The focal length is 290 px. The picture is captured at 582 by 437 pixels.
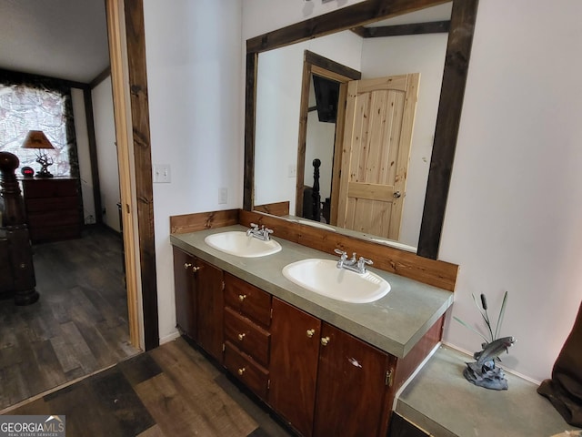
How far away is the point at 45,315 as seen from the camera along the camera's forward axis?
2.39m

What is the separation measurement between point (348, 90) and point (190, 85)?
1.03 m

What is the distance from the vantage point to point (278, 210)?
6.95 ft

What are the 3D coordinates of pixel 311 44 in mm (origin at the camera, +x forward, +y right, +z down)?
(1782, 127, -1082)

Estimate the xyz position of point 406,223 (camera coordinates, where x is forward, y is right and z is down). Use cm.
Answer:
(147, 59, 3)

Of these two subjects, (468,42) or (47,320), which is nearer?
(468,42)

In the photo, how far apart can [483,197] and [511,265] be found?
0.99 feet

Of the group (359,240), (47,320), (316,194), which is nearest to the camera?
(359,240)

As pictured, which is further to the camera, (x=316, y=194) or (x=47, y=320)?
(x=47, y=320)

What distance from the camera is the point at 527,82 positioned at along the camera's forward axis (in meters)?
1.08

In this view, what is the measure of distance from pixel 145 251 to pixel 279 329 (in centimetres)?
108

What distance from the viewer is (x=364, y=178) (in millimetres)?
1652

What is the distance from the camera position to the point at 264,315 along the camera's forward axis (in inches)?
56.2

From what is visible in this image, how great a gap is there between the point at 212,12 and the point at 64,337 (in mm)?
2540

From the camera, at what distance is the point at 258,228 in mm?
2037

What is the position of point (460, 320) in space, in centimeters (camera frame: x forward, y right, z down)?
(132, 78, 47)

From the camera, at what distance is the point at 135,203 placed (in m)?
1.80

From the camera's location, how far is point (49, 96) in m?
4.32

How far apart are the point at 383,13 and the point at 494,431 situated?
1.75m

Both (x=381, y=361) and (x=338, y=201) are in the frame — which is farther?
(x=338, y=201)

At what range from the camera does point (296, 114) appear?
6.50ft

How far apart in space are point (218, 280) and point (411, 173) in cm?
121

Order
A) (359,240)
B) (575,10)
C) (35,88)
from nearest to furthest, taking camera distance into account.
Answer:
(575,10), (359,240), (35,88)
